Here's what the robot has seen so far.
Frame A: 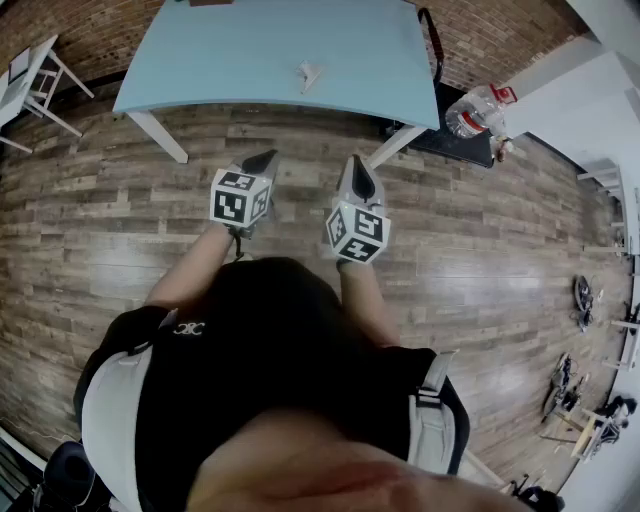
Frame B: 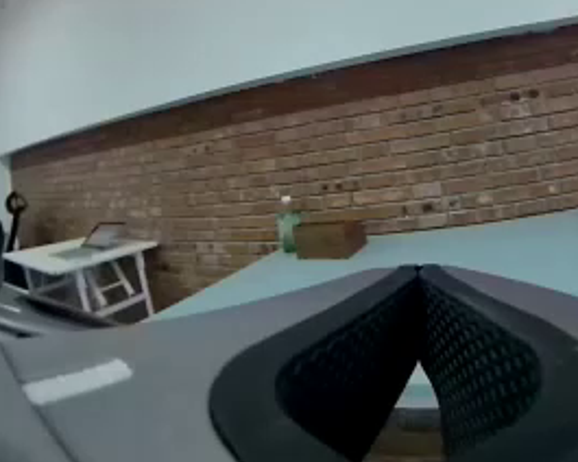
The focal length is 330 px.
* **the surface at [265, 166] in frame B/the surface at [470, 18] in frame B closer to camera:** surface at [470, 18] in frame B
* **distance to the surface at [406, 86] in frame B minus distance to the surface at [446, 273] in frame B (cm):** 94.5
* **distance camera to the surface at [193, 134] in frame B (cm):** 164.0
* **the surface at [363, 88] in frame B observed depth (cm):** 113.4
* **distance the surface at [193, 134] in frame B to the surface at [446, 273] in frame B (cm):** 169.2
